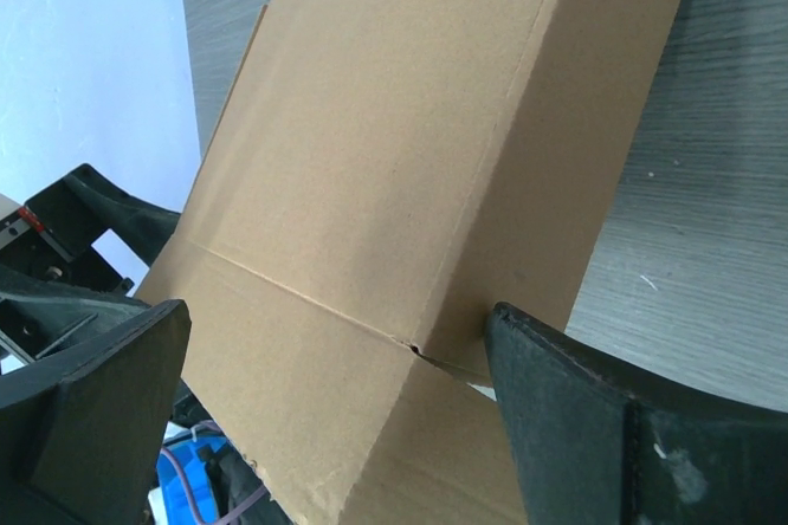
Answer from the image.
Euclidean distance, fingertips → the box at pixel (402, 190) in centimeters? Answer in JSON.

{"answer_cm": 4.7}

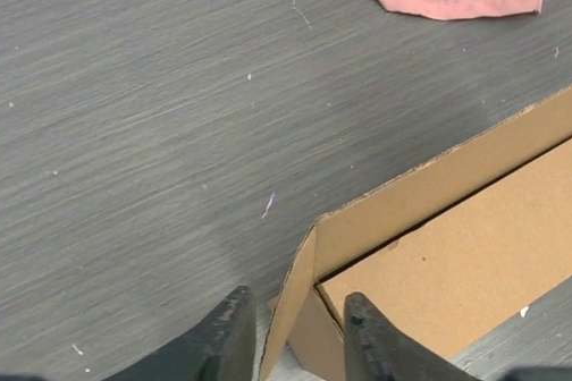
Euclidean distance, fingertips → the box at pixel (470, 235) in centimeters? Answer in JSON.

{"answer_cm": 11.8}

